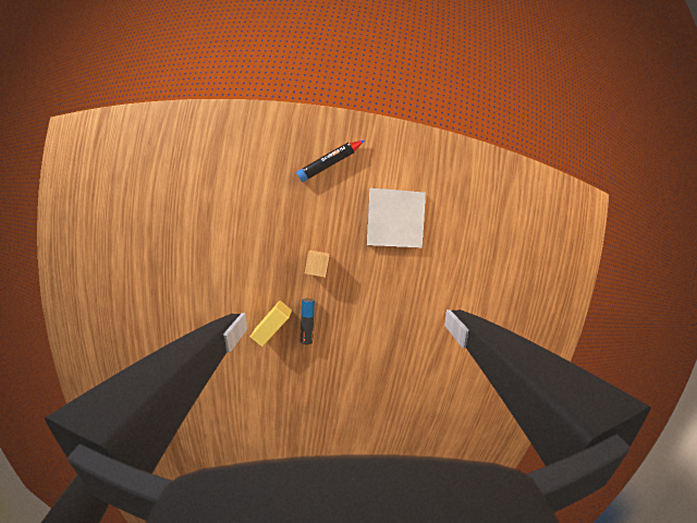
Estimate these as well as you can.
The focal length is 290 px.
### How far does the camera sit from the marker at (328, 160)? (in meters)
0.359

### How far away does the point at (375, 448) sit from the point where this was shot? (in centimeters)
46.3

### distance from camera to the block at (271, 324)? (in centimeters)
37.4

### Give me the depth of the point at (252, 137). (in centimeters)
36.3

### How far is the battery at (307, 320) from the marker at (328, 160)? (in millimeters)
217

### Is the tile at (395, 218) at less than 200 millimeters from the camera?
no

